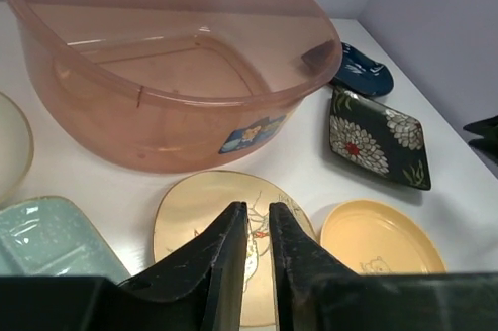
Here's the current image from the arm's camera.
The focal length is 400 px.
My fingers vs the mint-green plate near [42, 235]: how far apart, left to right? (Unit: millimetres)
left 214mm
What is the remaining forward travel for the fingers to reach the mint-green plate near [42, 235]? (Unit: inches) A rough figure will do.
4in
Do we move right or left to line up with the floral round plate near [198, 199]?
left
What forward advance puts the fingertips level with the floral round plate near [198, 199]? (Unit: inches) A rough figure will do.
7in
